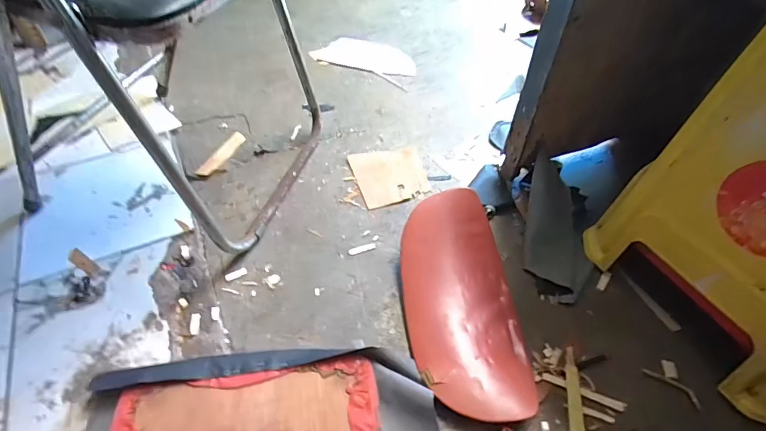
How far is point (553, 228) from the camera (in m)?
0.744
